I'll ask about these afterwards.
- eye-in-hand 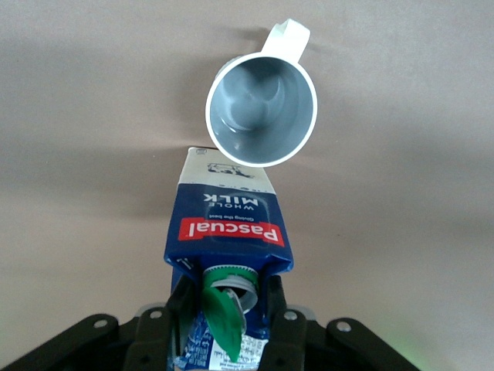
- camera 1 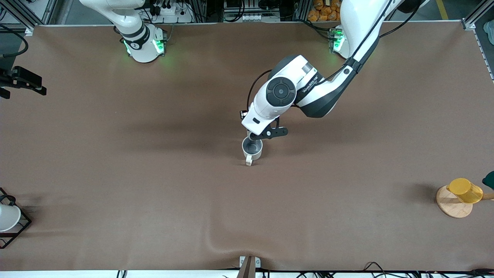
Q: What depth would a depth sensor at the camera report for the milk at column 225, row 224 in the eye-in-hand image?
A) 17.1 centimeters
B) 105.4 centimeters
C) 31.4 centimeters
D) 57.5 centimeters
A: A
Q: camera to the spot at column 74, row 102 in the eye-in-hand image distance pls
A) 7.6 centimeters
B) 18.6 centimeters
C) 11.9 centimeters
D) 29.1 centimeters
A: D
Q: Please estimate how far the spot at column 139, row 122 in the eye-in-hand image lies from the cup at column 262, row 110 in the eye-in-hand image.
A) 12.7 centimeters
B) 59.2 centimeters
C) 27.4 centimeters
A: A
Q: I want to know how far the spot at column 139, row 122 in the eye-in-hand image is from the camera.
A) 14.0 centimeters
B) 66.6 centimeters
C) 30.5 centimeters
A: C
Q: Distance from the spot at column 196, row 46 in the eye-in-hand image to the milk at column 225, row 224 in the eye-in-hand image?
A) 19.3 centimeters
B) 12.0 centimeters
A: A
